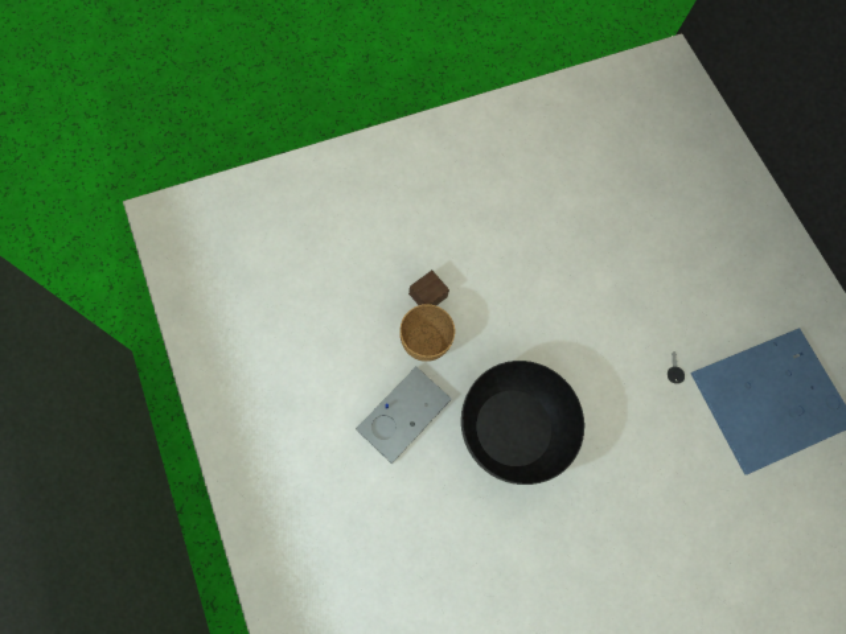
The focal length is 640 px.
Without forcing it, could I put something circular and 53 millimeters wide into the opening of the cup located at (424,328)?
yes

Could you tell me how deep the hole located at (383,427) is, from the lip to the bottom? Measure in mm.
8

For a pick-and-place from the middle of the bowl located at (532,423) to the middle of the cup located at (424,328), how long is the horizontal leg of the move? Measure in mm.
183

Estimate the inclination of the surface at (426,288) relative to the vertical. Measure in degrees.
90

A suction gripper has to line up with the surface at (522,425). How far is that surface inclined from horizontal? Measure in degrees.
0

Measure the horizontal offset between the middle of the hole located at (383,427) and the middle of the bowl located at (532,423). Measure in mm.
189

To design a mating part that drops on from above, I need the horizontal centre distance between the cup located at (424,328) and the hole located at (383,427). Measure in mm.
145

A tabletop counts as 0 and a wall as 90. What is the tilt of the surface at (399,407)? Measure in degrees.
0

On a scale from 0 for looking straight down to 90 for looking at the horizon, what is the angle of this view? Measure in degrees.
19

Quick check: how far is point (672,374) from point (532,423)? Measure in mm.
236

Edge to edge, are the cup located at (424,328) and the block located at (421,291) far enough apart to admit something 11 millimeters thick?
no

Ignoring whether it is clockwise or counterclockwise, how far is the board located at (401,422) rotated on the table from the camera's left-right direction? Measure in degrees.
47

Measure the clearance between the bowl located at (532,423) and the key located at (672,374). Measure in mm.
178

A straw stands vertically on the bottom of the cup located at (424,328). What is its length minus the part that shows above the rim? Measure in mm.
58

